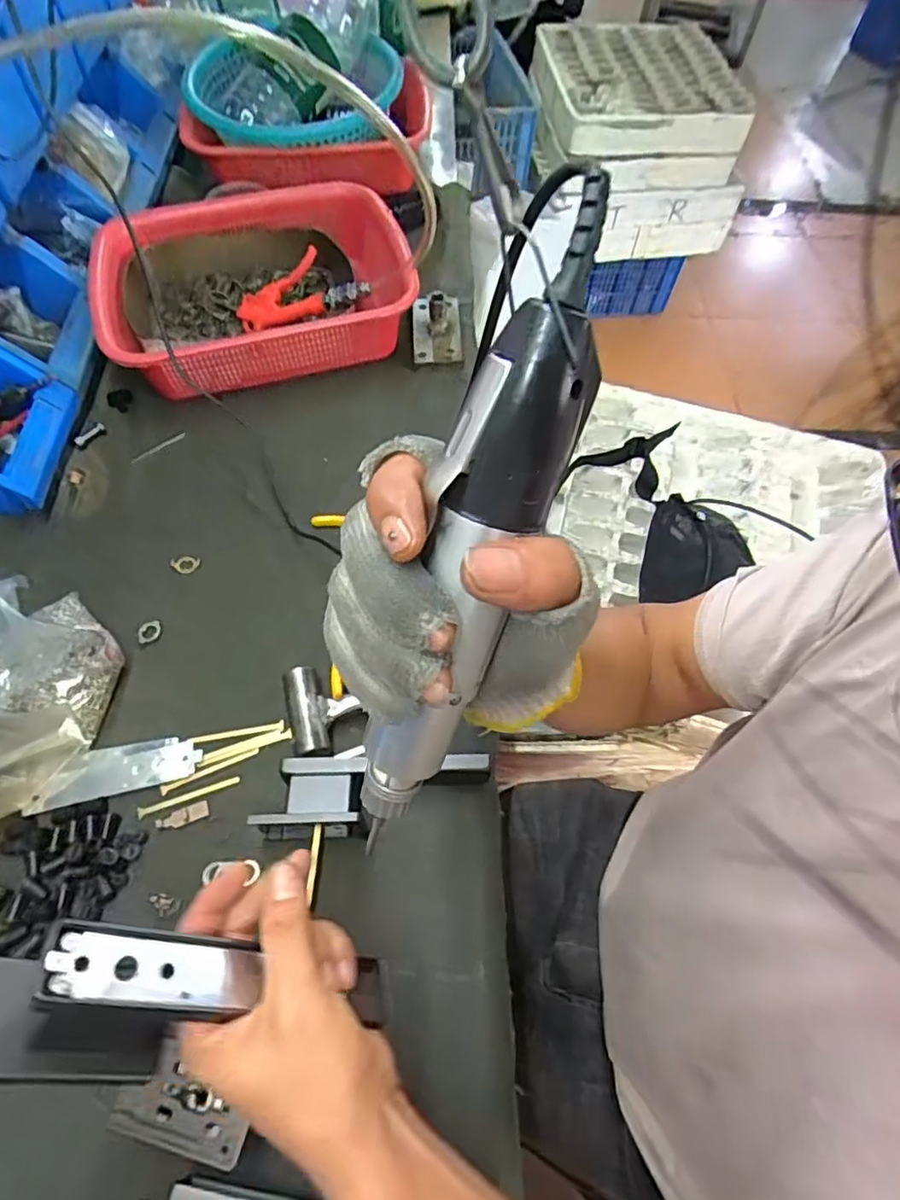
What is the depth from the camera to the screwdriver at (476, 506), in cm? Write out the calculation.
Edges: (602, 167), (371, 837)
Physical size across the line of sight ≈ 25.3 cm
Size in pixels = √((602 - 371)² + (837 - 167)²) = 709 px
Focal length ≈ 610 px
Distance from the camera = focal length · physical size / size in pixels = 610 · 25.3 / 709 = 21.8 cm
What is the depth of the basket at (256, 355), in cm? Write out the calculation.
Edges: (90, 318), (412, 260)
Physical size across the line of sight ≈ 40.1 cm
Size in pixels = √((412 - 90)² + (318 - 260)²) = 327 px
Distance from the camera = focal length · physical size / size in pixels = 610 · 40.1 / 327 = 74.8 cm
